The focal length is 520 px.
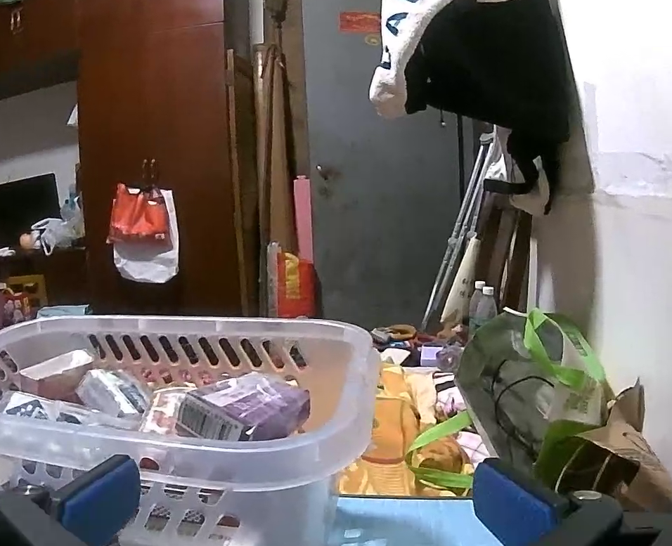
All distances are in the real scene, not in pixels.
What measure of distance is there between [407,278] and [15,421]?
8.271 ft

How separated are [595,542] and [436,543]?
273 millimetres

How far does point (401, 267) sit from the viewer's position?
8.732 feet

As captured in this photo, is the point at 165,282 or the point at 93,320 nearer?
the point at 93,320

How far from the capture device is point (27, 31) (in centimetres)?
217.9

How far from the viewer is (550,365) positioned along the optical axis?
0.647 m

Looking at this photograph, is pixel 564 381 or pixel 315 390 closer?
pixel 315 390

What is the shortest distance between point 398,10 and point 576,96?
0.450m

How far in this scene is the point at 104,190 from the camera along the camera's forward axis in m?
2.334

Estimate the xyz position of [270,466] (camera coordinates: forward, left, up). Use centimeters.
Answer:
(18.3, 2.4, -7.1)

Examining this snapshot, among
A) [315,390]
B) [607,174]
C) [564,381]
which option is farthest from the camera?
[607,174]

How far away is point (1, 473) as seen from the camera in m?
0.212

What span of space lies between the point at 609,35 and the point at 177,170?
1913mm

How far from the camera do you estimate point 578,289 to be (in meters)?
1.146

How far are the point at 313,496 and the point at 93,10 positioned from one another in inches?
105.48

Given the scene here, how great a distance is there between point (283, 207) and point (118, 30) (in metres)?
1.247

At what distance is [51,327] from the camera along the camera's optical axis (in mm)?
382

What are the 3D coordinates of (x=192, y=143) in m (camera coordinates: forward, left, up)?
(2.282, 0.641, 0.604)

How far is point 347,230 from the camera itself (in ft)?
8.689

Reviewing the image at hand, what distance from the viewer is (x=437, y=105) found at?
115.9cm

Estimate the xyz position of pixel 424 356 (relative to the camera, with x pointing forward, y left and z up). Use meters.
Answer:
(1.494, -0.259, -0.239)

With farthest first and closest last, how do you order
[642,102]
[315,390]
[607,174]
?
1. [607,174]
2. [642,102]
3. [315,390]

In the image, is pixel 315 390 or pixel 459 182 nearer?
pixel 315 390
